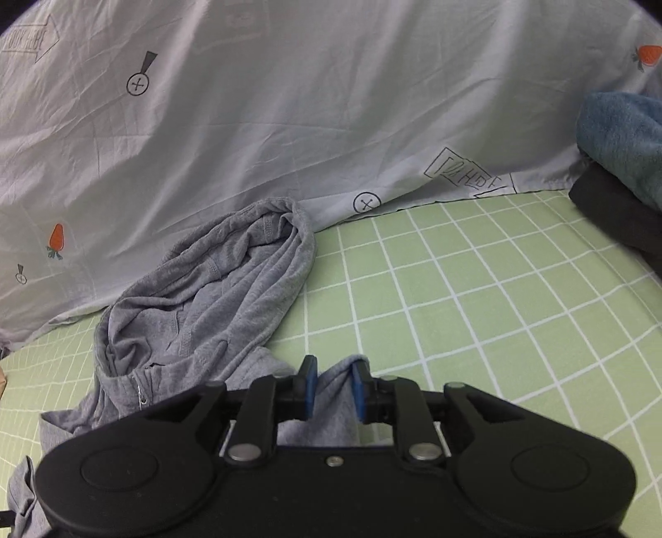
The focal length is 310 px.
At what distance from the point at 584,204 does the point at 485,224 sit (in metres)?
0.115

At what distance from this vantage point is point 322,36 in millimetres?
218

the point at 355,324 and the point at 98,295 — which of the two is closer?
the point at 355,324

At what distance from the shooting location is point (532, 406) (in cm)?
14.3

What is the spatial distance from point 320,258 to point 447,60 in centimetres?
23.4

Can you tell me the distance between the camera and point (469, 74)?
0.220 meters

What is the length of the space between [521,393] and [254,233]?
0.282 meters

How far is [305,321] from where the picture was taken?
0.799ft

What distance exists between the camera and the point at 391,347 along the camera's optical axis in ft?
0.670

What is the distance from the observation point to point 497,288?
0.699 ft

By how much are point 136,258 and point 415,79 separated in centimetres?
40.5

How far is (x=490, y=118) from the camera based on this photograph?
0.805 feet

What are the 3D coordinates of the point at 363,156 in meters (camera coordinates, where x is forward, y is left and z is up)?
(0.302, -0.027, 0.136)

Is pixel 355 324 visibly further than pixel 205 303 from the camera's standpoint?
No

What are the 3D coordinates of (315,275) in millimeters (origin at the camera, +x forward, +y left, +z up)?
(283, 20, 10)

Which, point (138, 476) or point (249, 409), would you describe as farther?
point (249, 409)

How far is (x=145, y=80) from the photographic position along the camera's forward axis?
223 mm
